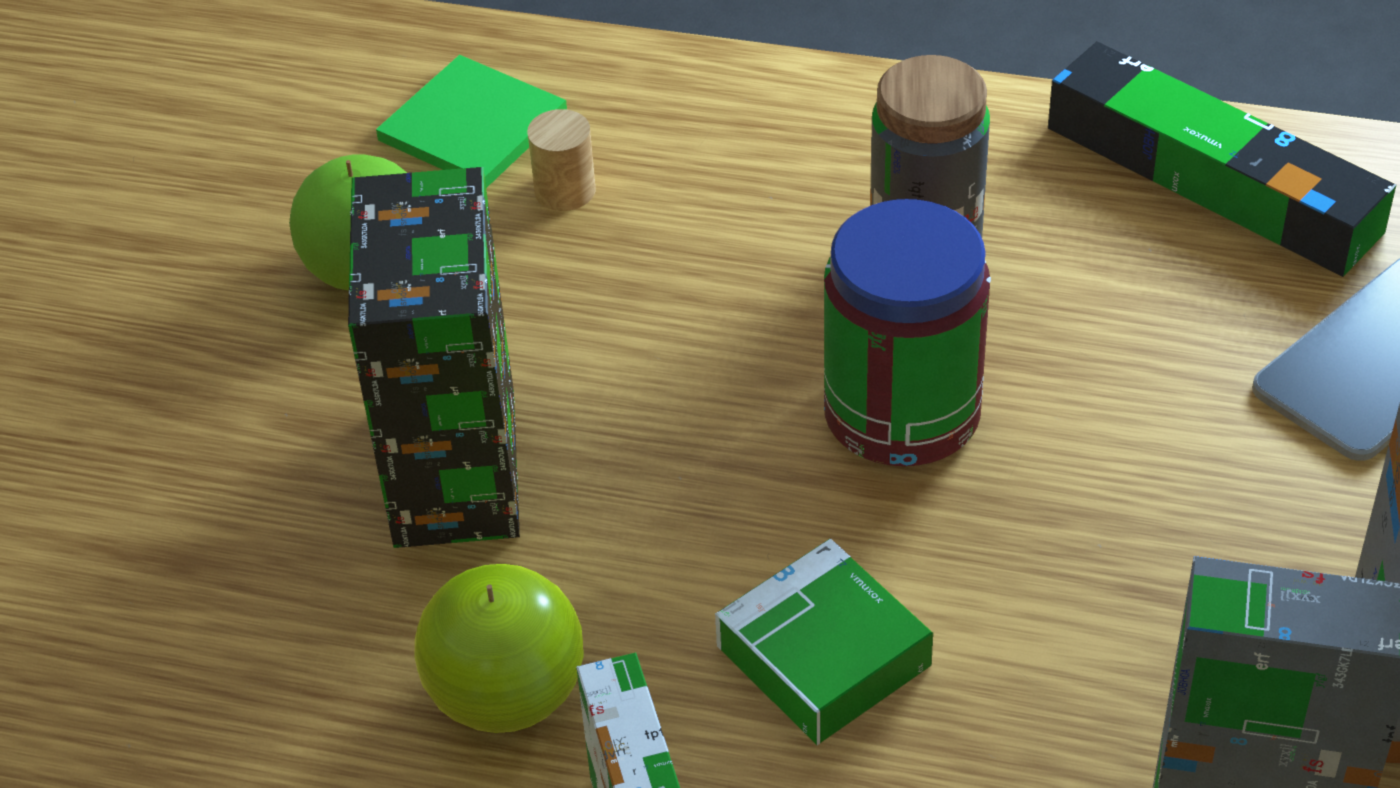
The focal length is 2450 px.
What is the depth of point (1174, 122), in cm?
138.2
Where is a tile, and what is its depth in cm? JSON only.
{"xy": [468, 119], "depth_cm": 145.1}
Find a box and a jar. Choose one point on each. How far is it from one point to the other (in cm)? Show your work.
Box: at (824, 640), depth ~ 115.9 cm
Jar: at (931, 136), depth ~ 127.1 cm
Offset across the image ~ 25.8 cm
Depth offset = 127.1 - 115.9 = 11.2 cm
Distance = sqrt(offset across the image**2 + depth offset**2) = sqrt(25.8**2 + 11.2**2) = 28.1 cm
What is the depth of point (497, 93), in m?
1.47
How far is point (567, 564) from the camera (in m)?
1.23
